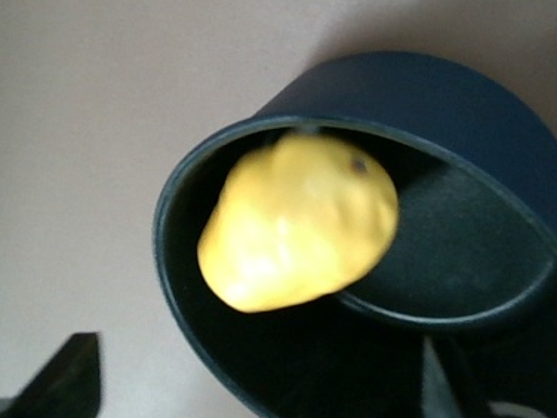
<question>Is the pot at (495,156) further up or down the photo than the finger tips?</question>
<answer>In the photo, the pot at (495,156) appears further up.</answer>
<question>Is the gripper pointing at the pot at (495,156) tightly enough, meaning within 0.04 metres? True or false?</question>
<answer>False.</answer>
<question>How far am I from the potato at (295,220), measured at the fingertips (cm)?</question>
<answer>Something like 5.7 centimetres.</answer>
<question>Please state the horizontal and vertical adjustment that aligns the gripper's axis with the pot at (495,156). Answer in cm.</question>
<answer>It's 7.0 centimetres right and 5.3 centimetres up.</answer>
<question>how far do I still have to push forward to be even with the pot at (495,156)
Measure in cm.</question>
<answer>Close to 1.9 centimetres.</answer>
